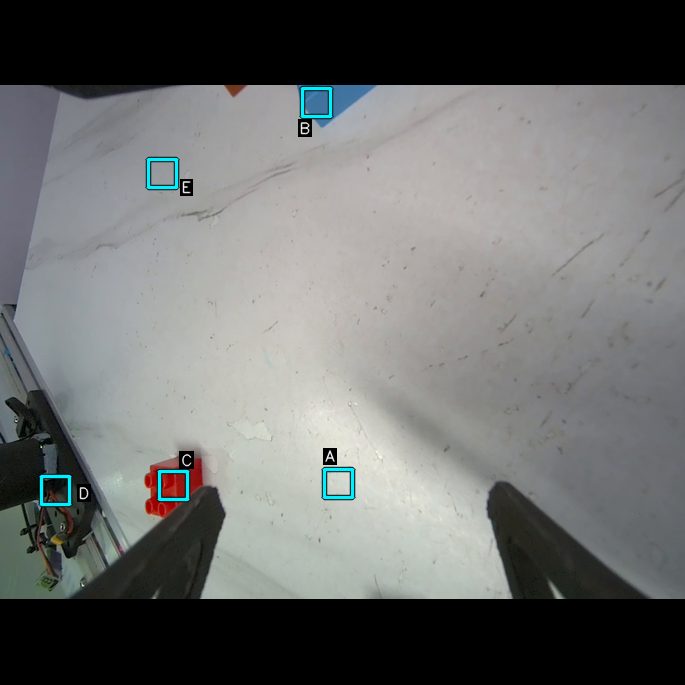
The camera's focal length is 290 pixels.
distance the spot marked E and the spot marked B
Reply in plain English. roughly 0.178 metres
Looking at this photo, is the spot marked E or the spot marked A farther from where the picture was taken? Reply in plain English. The more distant is the spot marked E.
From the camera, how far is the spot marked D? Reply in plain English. Roughly 0.325 metres from the viewpoint.
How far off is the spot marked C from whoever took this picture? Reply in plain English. Roughly 0.200 metres.
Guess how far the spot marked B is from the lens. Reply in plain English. Its depth is about 0.152 metres.
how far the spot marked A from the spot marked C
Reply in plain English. It comes to 0.121 metres.
